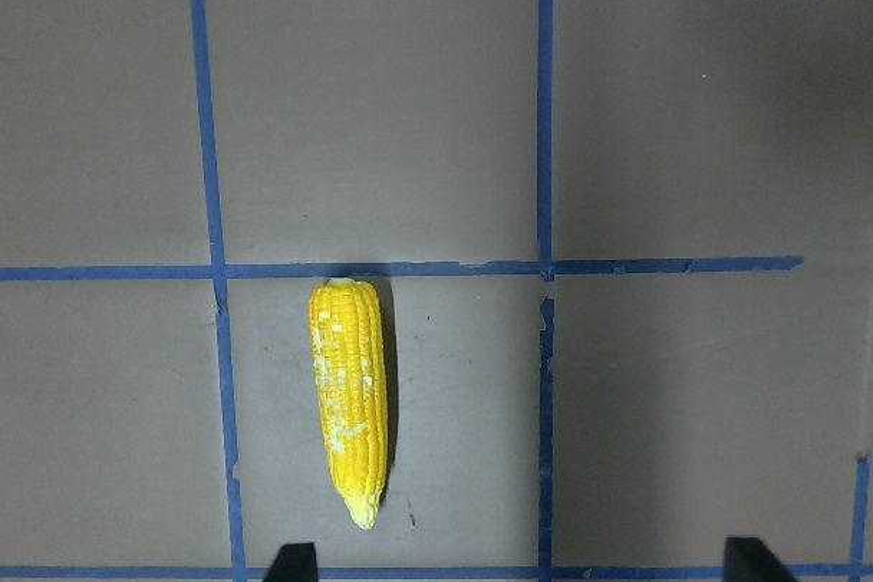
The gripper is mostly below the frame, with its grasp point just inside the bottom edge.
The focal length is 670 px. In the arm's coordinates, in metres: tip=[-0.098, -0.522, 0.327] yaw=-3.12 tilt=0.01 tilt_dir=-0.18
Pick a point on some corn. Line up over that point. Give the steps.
Corn: at (346, 329)
Where the gripper would land: (489, 345)
Offset right in the image ≈ -0.095 m
Offset up in the image ≈ 0.021 m
Image right, in the arm's axes = (cos(yaw), sin(yaw)) = (cos(-3.12), sin(-3.12)) = (-1.000, -0.022)
Image up, in the arm's axes = (-sin(yaw), cos(yaw)) = (0.022, -1.000)
Move = offset right × image right + offset up × image up = -0.095 × (-1.000, -0.022) + 0.021 × (0.022, -1.000) = (0.095, -0.019) m
New position = tip + move = (-0.098, -0.522) + (0.095, -0.019) = (-0.003, -0.541) m
Distance to move = √(0.095² + (-0.019)²) = 0.097 m
Already lined up (within 0.02 m)? 0.097 ≥ 0.02, so no
